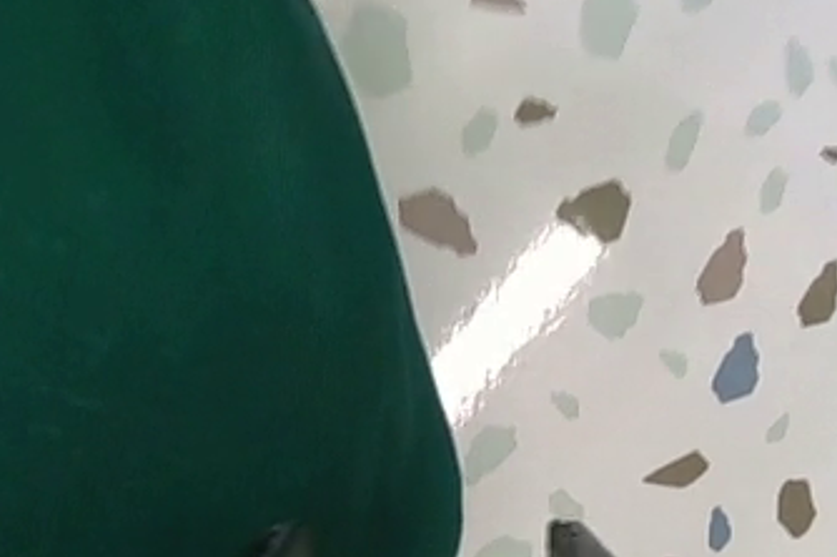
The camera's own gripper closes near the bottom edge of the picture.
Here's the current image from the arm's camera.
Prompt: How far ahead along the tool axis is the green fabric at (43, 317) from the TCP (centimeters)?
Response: 2.6 centimeters from the fingertips.

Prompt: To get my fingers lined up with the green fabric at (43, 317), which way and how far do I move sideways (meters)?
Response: Best guess: 0.060 meters to the left.

